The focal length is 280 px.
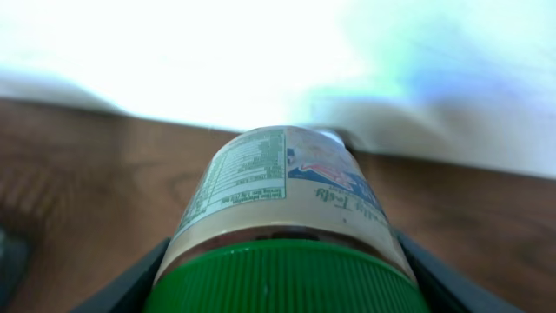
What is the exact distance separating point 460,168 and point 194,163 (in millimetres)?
358

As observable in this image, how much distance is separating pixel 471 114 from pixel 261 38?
20.2 cm

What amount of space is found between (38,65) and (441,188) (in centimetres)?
59.5

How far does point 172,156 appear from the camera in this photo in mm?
437

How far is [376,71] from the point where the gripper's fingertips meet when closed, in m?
0.20

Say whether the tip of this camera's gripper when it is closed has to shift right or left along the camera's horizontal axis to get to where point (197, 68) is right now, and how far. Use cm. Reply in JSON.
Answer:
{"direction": "left", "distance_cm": 8.7}

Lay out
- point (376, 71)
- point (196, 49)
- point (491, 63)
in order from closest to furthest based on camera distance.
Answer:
point (491, 63) < point (376, 71) < point (196, 49)

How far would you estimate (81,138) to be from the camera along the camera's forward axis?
19.40 inches

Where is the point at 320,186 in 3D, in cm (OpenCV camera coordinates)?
(1.2, 0.8, 7.6)

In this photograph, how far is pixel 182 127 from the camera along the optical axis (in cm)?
45.9

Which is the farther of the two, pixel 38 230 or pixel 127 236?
pixel 38 230

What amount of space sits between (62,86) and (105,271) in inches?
12.45

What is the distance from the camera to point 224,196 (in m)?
0.08

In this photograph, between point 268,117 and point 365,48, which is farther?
point 268,117

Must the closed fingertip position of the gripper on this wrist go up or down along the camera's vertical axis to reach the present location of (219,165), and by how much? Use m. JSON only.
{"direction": "up", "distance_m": 0.031}

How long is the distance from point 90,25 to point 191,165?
210 millimetres

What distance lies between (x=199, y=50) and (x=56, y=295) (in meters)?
0.37

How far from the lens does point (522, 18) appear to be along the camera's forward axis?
0.17 m

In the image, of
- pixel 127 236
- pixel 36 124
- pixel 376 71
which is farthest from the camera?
pixel 36 124

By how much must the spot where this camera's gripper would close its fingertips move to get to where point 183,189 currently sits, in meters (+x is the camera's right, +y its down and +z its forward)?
(-0.132, 0.015, 0.311)

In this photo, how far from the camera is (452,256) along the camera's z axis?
306 millimetres

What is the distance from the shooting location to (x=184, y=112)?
0.43 m

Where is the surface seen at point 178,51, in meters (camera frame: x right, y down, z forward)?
(-0.102, -0.109, 0.296)

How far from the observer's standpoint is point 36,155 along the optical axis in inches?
19.54

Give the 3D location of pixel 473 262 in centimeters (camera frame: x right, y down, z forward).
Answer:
(21.3, 11.5, 30.0)

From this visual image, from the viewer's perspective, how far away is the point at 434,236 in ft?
1.04

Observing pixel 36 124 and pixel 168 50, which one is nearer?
pixel 168 50
